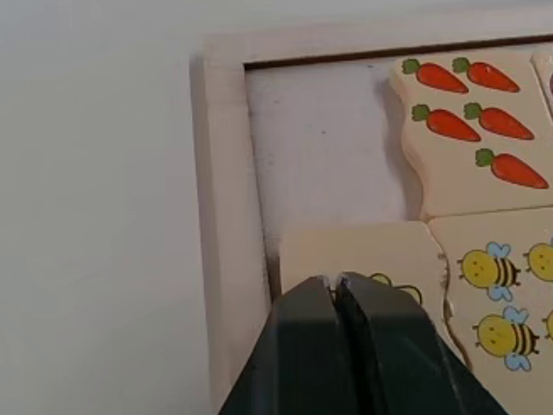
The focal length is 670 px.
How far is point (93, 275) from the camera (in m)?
0.117
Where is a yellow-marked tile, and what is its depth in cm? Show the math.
Position in the image: (324, 250)
Edge pixels: (286, 236), (444, 288)
Size in the image = √((444 − 286)² + (288 − 236)²) = 166 px
Actual size ≈ 2.8 cm
Distance = focal length × actual size / size in the image = 670 × 2.8 / 166 = 11.3 cm
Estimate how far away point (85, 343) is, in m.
0.112
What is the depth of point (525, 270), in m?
0.111
